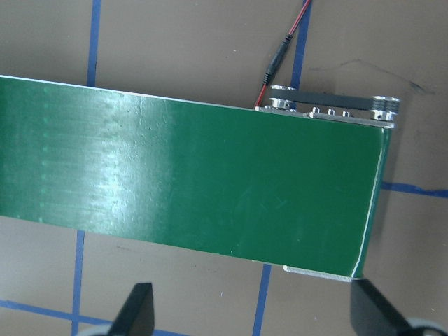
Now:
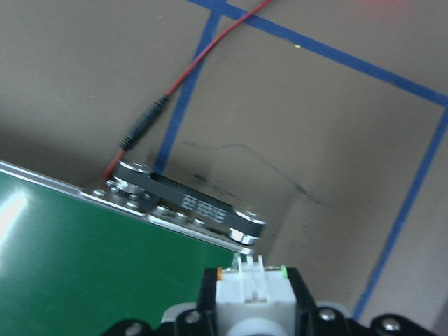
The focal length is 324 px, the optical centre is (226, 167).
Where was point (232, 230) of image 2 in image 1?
[375, 112]
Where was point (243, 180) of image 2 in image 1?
[363, 89]
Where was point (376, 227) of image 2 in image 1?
out of view
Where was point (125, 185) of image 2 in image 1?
[279, 101]
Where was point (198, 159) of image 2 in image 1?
[323, 80]
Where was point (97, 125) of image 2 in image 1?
[241, 72]
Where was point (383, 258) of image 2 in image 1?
out of view
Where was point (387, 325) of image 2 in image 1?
on the gripper
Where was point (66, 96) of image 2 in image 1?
[215, 56]
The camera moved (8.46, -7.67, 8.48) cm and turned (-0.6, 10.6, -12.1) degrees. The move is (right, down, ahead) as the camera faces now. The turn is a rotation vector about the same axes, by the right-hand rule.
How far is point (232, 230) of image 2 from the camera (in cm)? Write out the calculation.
Match in image 1: (375, 112)
Lens distortion: small
Without the rotation = (375, 112) rotated by (0.6, -10.6, 12.1) degrees = (316, 137)
Shift in y = 137 - 230 = -93 px
Pixels from centre = 137 - 167 = -30 px
Depth = (focal length · move down - pixels from centre · move ahead) / shift = (324 · (-7.67) - (-30) · 8.48) / (-93) = (-2485.08 - (-254.4)) / (-93) = -2230.68 / (-93) = 24.0 cm
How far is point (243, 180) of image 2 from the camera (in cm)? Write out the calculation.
Match in image 1: (363, 89)
Lens distortion: small
Without the rotation = (363, 89) rotated by (0.6, -10.6, 12.1) degrees = (310, 113)
Shift in x = 310 - 243 = 67 px
Pixels from centre = 310 - 226 = 84 px
Depth = (focal length · move right - pixels from centre · move ahead) / shift = (324 · 8.46 - 84 · 8.48) / 67 = (2741.04 - 712.32) / 67 = 2028.72 / 67 = 30.3 cm
